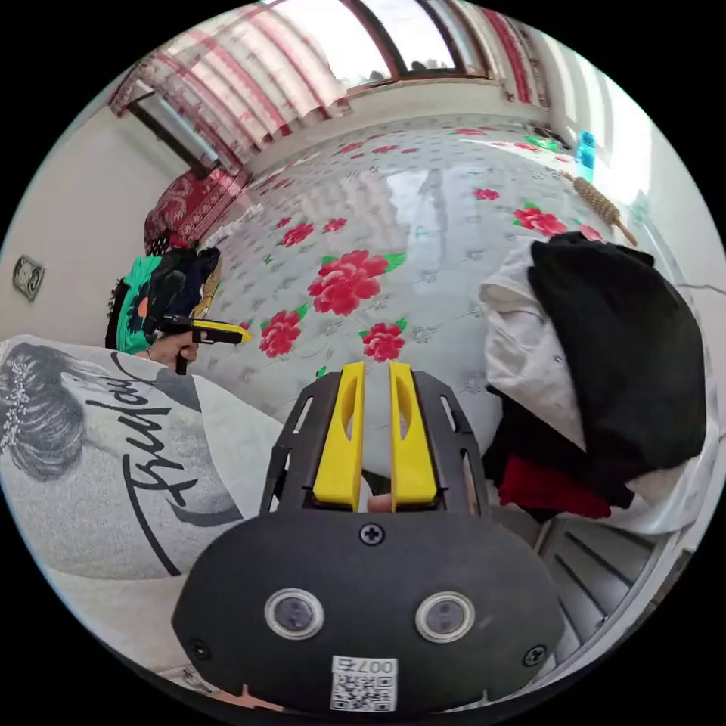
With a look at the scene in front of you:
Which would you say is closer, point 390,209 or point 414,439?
point 414,439

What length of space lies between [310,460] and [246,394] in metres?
0.47

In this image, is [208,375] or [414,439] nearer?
[414,439]

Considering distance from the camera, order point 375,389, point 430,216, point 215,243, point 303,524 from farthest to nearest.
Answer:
point 215,243
point 430,216
point 375,389
point 303,524

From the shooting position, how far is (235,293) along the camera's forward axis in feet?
2.10

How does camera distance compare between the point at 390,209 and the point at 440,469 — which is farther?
the point at 390,209

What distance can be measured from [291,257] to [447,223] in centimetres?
46.2

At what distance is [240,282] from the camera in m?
0.66

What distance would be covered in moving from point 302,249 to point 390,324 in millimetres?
428

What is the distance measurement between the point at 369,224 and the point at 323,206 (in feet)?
1.01

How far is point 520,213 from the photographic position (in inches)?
14.75

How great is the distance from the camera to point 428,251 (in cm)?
42.1

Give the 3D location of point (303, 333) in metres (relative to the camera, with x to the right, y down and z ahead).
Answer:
(-0.135, -0.085, 0.459)

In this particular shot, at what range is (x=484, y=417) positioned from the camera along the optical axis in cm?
28.9

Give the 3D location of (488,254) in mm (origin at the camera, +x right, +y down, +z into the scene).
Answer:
(267, -251, 369)

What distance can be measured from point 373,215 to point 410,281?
31.0 centimetres

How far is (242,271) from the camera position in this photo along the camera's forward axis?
0.68 meters

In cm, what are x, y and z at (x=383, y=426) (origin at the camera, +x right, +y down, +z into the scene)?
(3.2, 8.7, 33.7)

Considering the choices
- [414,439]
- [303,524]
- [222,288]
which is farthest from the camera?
[222,288]

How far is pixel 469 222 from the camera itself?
16.25 inches

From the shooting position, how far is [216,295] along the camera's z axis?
70.1cm

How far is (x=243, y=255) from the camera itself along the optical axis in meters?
0.74

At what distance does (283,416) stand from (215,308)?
1.888 feet
